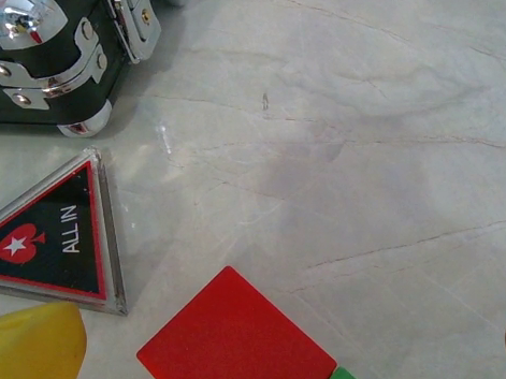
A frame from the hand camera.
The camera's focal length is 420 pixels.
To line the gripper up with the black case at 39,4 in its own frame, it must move 6 cm up.
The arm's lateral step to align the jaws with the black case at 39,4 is 8 cm left.
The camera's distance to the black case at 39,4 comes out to 13 cm.
